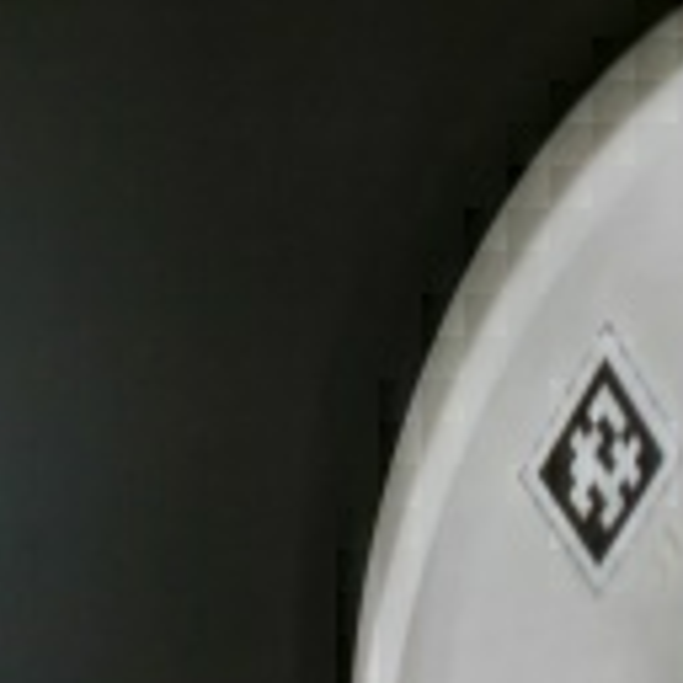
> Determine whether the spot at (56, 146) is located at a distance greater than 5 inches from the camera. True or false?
true
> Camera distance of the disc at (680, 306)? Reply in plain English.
Roughly 7 inches from the viewpoint.
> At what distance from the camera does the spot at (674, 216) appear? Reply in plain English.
About 6 inches.
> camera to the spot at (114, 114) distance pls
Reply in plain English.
The depth is 6 inches.
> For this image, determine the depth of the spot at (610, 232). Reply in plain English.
Depth: 6 inches.
